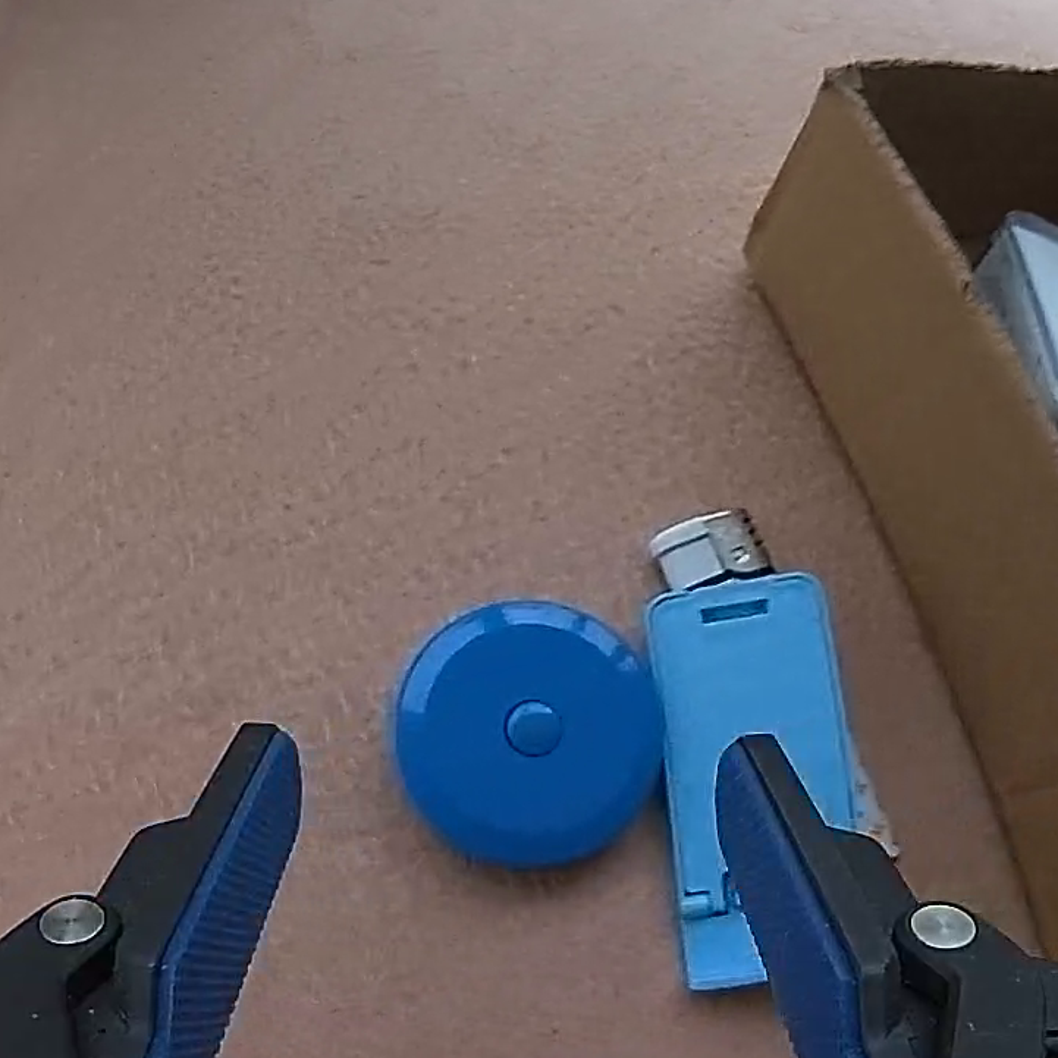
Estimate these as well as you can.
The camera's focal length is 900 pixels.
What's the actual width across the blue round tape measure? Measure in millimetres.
~49 mm.

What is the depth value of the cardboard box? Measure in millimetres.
~168 mm.

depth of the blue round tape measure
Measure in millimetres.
~159 mm.

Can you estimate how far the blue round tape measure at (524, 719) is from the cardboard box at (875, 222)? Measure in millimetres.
~121 mm.

